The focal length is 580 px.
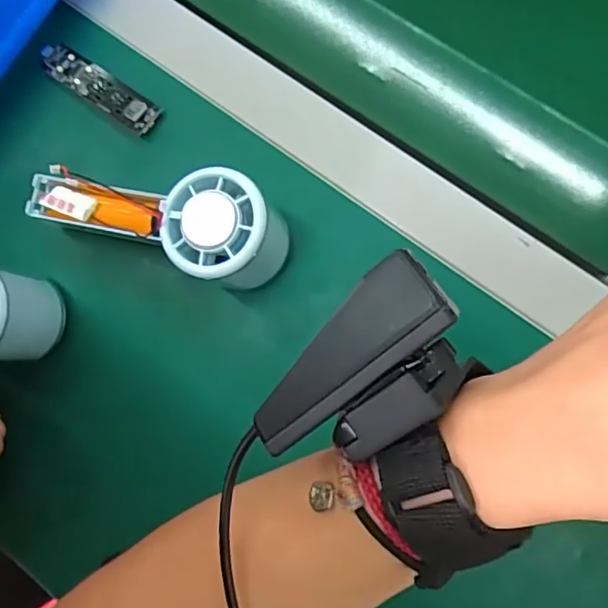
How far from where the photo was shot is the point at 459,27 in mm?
1009

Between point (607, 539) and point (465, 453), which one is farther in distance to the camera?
point (607, 539)

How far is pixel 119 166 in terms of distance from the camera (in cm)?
37.7

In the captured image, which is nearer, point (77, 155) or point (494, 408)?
point (494, 408)

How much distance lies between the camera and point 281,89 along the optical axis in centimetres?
36.4

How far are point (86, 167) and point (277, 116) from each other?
0.419 feet

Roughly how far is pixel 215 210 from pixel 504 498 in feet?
0.664

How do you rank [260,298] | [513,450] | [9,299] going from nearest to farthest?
1. [513,450]
2. [9,299]
3. [260,298]

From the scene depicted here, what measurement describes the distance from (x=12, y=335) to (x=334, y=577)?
0.705ft

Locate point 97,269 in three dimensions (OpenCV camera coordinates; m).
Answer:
(-0.131, -0.022, 0.370)

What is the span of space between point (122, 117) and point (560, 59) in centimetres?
85.9

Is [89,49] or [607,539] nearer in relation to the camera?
[607,539]

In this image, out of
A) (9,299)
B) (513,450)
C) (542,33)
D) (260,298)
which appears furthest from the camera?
(542,33)

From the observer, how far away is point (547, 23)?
0.958 metres

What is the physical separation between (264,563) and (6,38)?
14.37 inches

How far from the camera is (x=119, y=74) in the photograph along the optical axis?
14.92 inches

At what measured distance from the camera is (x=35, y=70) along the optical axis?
1.249 feet

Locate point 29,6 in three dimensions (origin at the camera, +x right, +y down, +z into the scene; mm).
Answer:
(-182, -197, 387)

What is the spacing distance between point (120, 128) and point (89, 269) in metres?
0.093

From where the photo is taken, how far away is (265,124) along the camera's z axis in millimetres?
367

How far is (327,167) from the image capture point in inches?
14.05

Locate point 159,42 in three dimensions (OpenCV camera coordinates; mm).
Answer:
(-94, -170, 380)

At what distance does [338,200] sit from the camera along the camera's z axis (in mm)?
357
